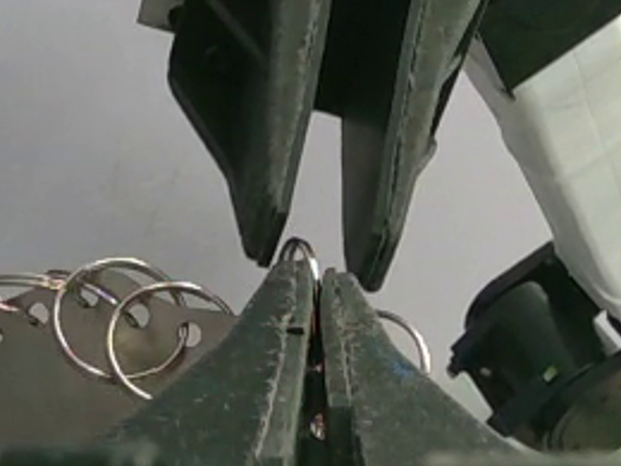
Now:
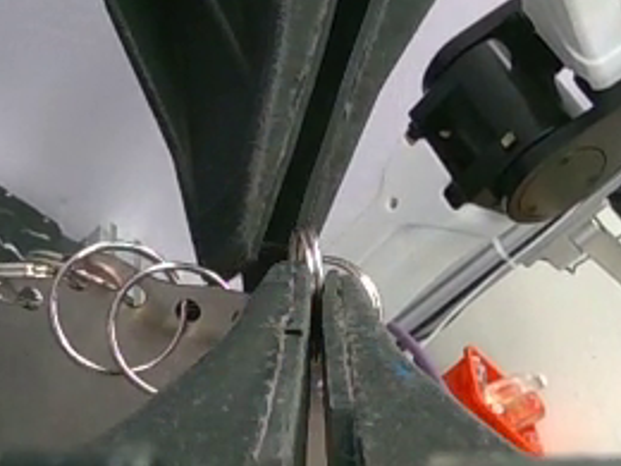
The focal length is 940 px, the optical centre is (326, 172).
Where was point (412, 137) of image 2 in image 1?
[453, 371]
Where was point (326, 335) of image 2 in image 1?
on the gripper
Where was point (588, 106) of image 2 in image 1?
out of view
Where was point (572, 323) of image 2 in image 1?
out of view
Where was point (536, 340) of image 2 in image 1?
out of view
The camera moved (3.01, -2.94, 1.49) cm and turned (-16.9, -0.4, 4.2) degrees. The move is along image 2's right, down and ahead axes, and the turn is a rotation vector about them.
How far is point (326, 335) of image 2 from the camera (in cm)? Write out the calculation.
In image 1: it moves with the camera, so can't triangulate
Depth ≈ 11.4 cm
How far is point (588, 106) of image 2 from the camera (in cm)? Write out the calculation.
In image 1: out of view, so can't triangulate
Depth ≈ 47.1 cm
